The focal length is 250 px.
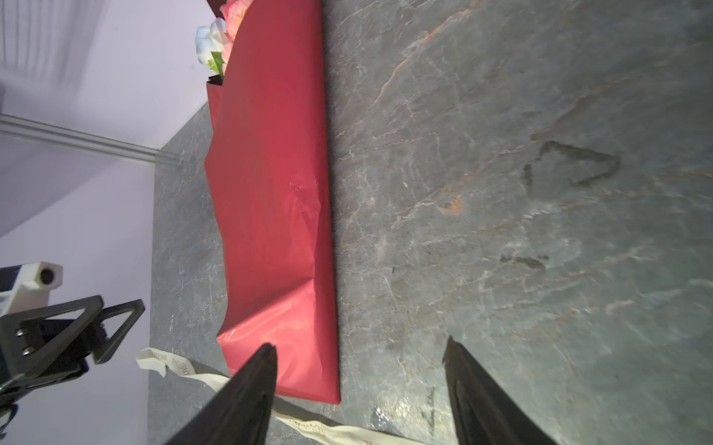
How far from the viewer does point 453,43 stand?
0.215m

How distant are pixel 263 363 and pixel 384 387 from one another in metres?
0.189

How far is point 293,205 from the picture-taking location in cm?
25.9

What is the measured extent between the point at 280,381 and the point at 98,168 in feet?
2.519

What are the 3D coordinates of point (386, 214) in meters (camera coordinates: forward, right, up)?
(0.241, 0.026, 0.000)

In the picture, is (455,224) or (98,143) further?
(98,143)

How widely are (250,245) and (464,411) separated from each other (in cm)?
28.0

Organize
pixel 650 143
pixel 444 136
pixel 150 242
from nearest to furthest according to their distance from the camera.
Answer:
pixel 650 143 < pixel 444 136 < pixel 150 242

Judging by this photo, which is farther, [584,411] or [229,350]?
[229,350]

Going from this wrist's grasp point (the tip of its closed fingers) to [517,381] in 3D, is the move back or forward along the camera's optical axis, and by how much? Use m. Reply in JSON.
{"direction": "forward", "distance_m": 0.077}

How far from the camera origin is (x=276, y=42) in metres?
0.277

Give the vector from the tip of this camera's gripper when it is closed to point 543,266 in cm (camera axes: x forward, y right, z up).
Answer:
(7.3, 12.3, 1.8)

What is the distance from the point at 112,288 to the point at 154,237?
14.8 centimetres

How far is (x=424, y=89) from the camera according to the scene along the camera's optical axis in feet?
0.747

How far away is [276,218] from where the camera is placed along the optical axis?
0.901 feet

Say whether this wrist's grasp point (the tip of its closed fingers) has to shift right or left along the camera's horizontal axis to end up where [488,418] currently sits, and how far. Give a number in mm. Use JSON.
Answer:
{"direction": "right", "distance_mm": 34}

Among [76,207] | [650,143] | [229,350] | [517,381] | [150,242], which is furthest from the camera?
[150,242]

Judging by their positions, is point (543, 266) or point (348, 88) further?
point (348, 88)

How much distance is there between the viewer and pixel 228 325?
272 millimetres

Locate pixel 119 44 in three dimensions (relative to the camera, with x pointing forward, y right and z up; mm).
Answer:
(416, -402, 264)

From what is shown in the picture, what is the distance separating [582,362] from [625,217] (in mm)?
86

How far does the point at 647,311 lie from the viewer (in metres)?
0.138

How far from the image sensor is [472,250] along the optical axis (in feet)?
0.635

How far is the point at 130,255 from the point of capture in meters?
0.670

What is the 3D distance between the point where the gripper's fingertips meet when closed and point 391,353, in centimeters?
15.4

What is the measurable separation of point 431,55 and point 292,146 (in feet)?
0.511

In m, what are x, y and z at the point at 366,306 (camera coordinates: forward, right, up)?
(0.248, 0.007, -0.086)
